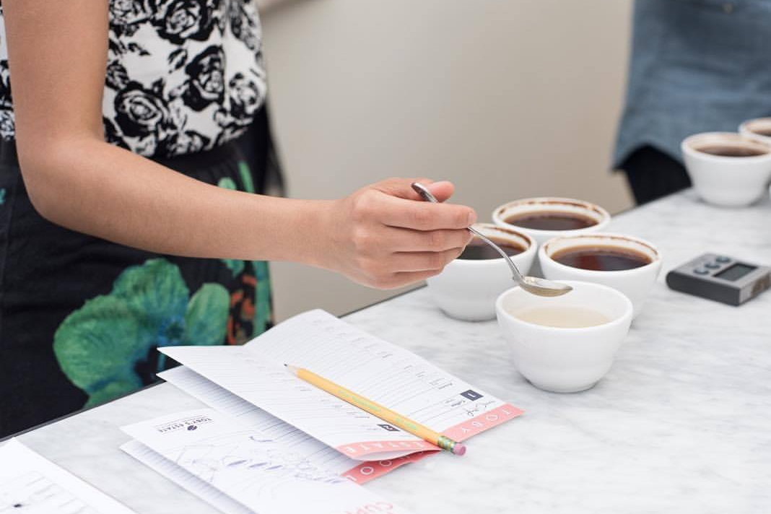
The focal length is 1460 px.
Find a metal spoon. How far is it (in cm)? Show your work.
Pixel: (518, 277)
Edge pixels: (413, 185), (562, 294)
Size in pixels = √((562 - 413)² + (294 - 185)²) = 185 px
Physical size ≈ 13.9 cm
Depth = focal length · physical size / size in pixels = 1460 · 13.9 / 185 = 109.7 cm
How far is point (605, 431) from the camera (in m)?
1.001
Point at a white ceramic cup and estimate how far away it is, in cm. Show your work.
Pixel: (564, 345)
Edge pixels: (509, 343), (627, 330)
Size in pixels = √((627 - 509)² + (343 - 330)²) = 119 px
Physical size ≈ 8.5 cm
Depth = focal length · physical size / size in pixels = 1460 · 8.5 / 119 = 104.3 cm
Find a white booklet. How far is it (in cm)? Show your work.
Pixel: (354, 375)
Edge pixels: (159, 350), (517, 414)
Size in pixels = √((517 - 159)² + (414 - 350)²) = 364 px
Physical size ≈ 26.3 cm
Depth = focal length · physical size / size in pixels = 1460 · 26.3 / 364 = 105.5 cm
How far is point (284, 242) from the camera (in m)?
1.071
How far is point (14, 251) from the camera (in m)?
1.203
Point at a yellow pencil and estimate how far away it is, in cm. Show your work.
Pixel: (377, 410)
Edge pixels: (285, 365), (464, 452)
Size in pixels = √((464 - 285)² + (452 - 365)²) = 199 px
Physical size ≈ 13.8 cm
Depth = focal length · physical size / size in pixels = 1460 · 13.8 / 199 = 101.2 cm
